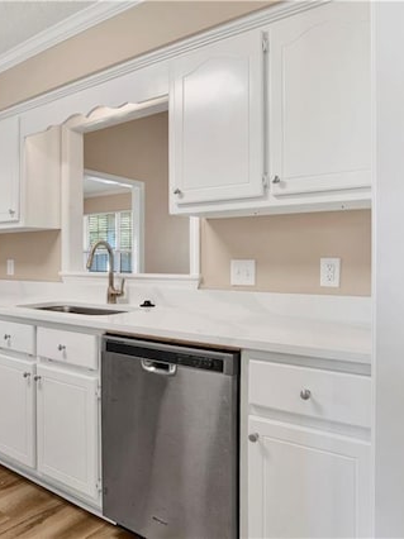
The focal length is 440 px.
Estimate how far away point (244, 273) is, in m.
2.113
